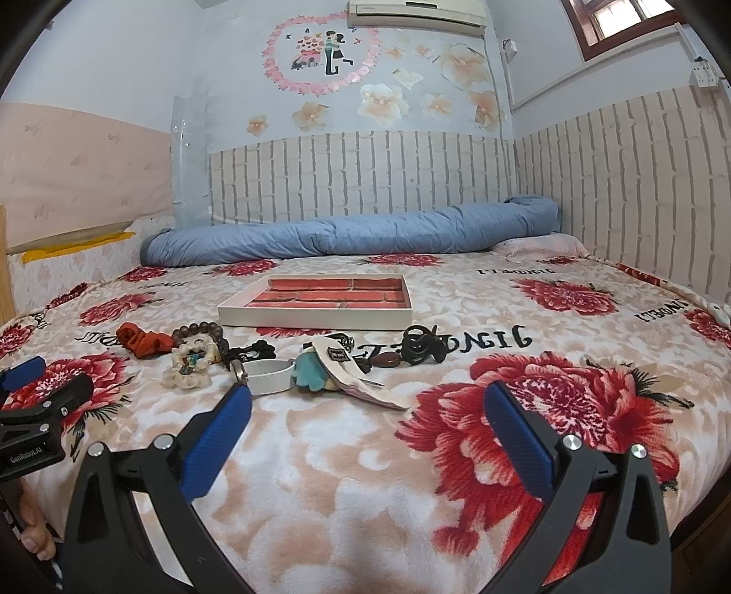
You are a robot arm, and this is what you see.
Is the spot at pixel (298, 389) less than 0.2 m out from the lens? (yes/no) No.
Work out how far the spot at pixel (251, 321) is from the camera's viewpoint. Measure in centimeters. 44.1
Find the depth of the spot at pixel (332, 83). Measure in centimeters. 124.4
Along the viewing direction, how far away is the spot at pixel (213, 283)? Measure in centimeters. 73.4
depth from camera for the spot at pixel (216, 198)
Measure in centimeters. 143.0
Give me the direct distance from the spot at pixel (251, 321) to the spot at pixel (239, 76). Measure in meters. 1.708
